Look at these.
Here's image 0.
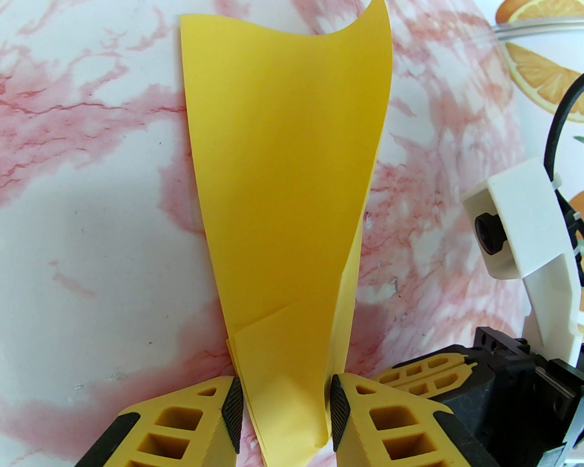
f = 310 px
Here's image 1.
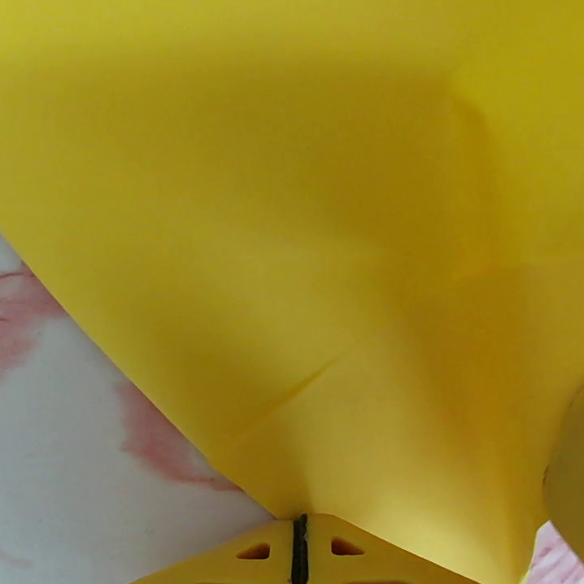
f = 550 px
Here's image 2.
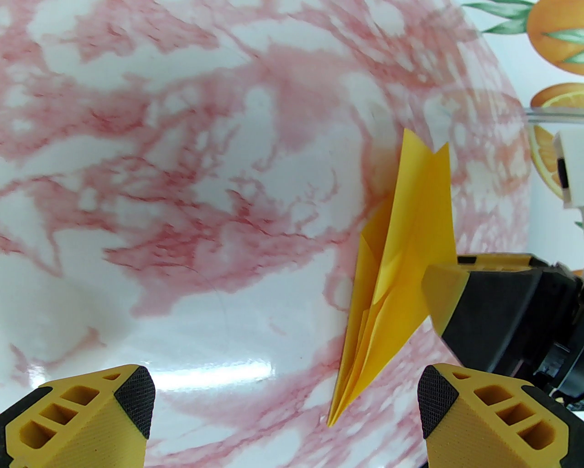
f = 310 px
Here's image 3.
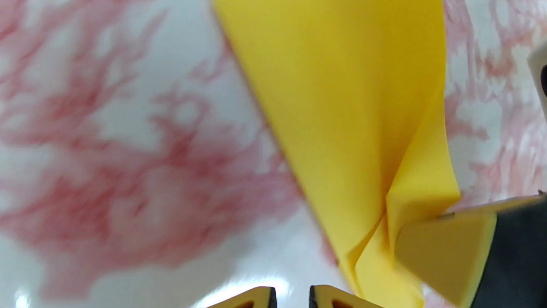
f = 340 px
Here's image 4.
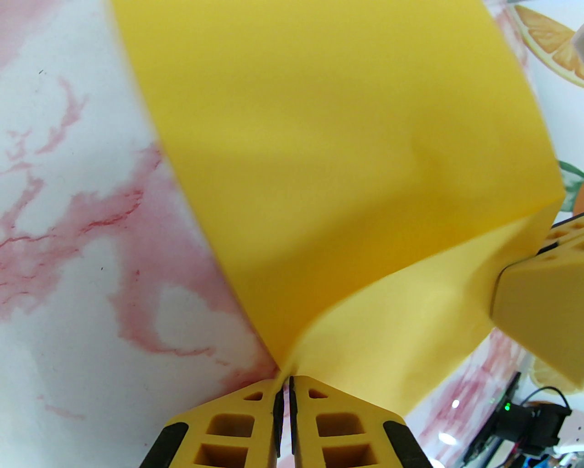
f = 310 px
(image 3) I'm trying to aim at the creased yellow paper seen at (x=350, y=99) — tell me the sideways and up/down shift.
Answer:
2.8 centimetres to the right, 3.9 centimetres up
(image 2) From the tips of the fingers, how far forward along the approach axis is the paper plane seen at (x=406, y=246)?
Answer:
9.7 centimetres
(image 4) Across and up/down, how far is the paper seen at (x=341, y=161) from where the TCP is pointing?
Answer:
2.1 centimetres to the right, 6.4 centimetres up
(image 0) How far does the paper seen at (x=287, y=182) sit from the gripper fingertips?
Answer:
6.5 centimetres
